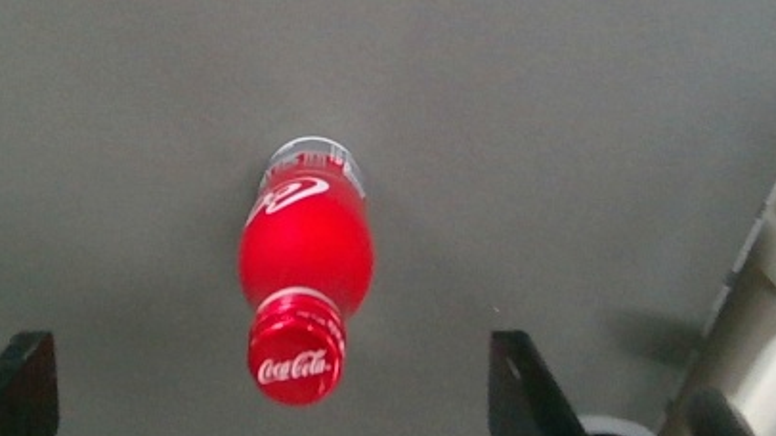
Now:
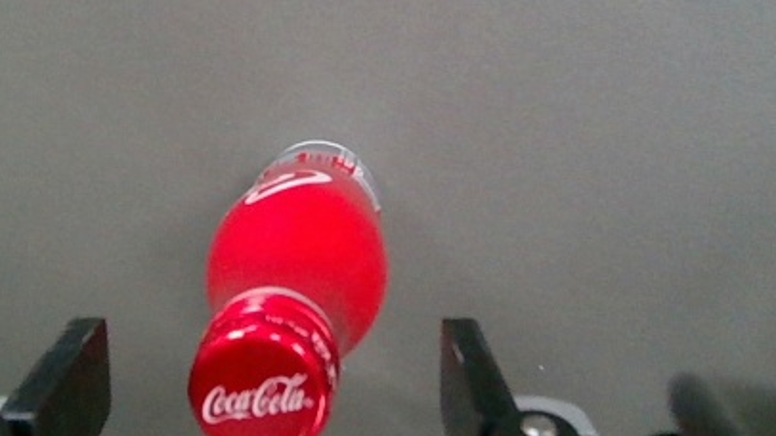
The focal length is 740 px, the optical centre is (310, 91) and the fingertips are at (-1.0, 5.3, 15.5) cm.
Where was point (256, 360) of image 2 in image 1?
[292, 341]
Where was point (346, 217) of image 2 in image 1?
[344, 219]
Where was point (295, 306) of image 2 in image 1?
[315, 302]
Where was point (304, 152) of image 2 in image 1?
[302, 151]
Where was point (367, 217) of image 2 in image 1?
[358, 212]
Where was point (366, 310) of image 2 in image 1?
[360, 286]
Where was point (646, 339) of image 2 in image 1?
[582, 286]
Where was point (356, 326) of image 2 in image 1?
[354, 299]
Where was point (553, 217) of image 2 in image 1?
[506, 192]
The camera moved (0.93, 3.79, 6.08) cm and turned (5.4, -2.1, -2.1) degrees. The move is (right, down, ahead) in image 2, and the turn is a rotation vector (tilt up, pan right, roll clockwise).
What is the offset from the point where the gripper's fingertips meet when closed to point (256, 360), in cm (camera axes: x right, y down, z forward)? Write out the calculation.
Same point in image 1: (292, 341)
Lens distortion: small
Without the rotation = (292, 341) rotated by (-5.4, 2.1, 2.1) degrees = (308, 421)
Disparity in y = 421 − 360 = 61 px
Pixels from centre = 421 − 91 = 330 px
Depth = (focal length × move down − pixels from centre × move ahead) ÷ disparity = (740 × 3.79 − 330 × 6.08) ÷ 61 = (2804.6 − 2006.4) ÷ 61 = 798.2 ÷ 61 = 13.1 cm
Right of the camera = (x − centre x) × depth ÷ focal length = (256 − 310) × 13.1 ÷ 740 = -1.0 cm
Down from the camera = (y − centre y) × depth ÷ focal length = (360 − 91) × 13.1 ÷ 740 = 4.8 cm
From the fingertips = (right, down, depth) − fingertips = (-1.0, 4.8, 13.1) − (-1.0, 5.3, 15.5) = (0.0, -0.5, -2.4) cm
Is that point where the fingertips would close? yes
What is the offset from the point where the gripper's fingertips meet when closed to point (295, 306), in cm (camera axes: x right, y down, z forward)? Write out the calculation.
Same point in image 1: (315, 302)
Lens distortion: small
Without the rotation = (315, 302) rotated by (-5.4, 2.1, 2.1) degrees = (333, 380)
Disparity in y = 380 − 306 = 74 px
Pixels from centre = 380 − 91 = 289 px
Depth = (focal length × move down − pixels from centre × move ahead) ÷ disparity = (740 × 3.79 − 289 × 6.08) ÷ 74 = (2804.6 − 1757.12) ÷ 74 = 1047.48 ÷ 74 = 14.2 cm
Right of the camera = (x − centre x) × depth ÷ focal length = (295 − 310) × 14.2 ÷ 740 = -0.3 cm
Down from the camera = (y − centre y) × depth ÷ focal length = (306 − 91) × 14.2 ÷ 740 = 4.1 cm
From the fingertips = (right, down, depth) − fingertips = (-0.3, 4.1, 14.2) − (-1.0, 5.3, 15.5) = (0.7, -1.2, -1.3) cm
Is that point where the fingertips would close? maybe
